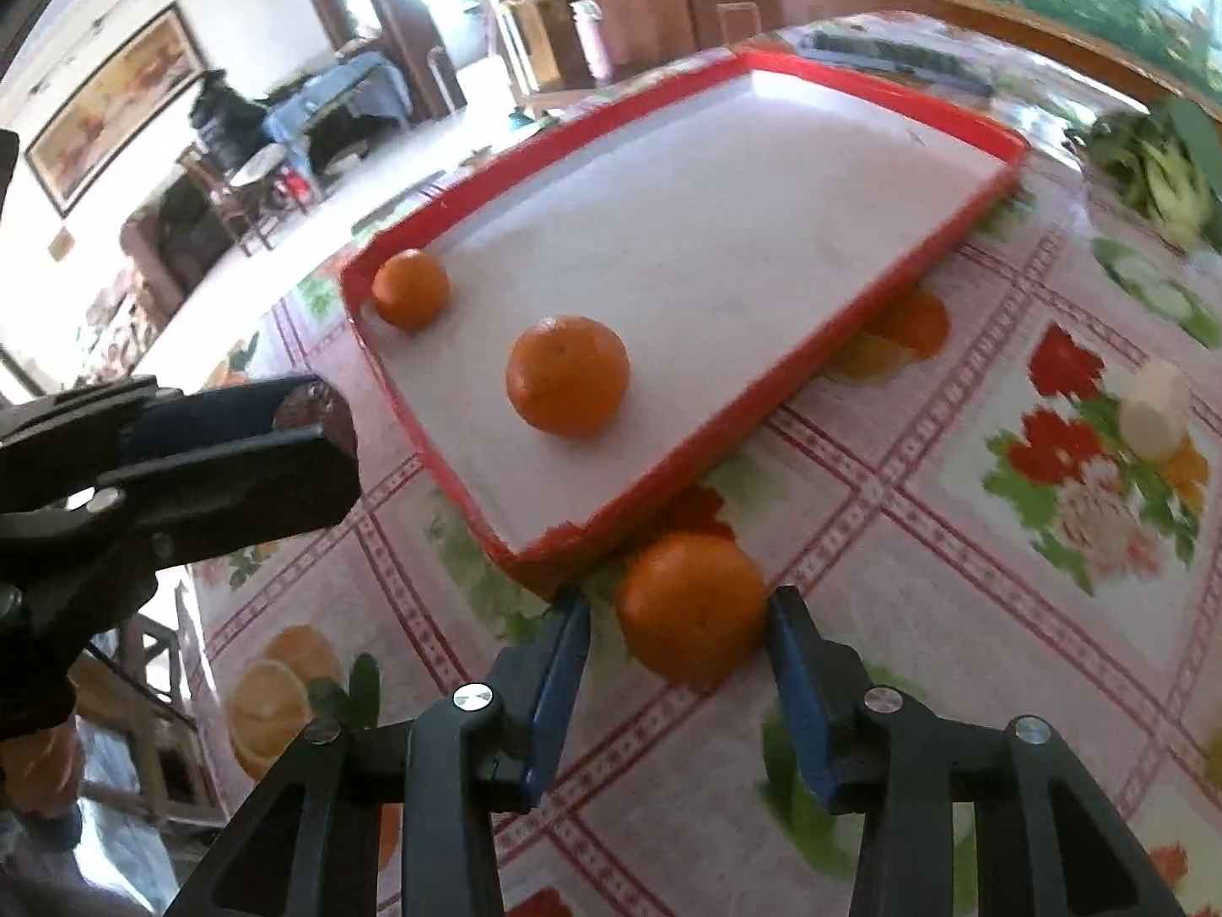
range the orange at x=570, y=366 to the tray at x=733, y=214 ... 4.8 inches
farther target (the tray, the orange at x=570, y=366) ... the tray
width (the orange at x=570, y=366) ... 1.4 inches
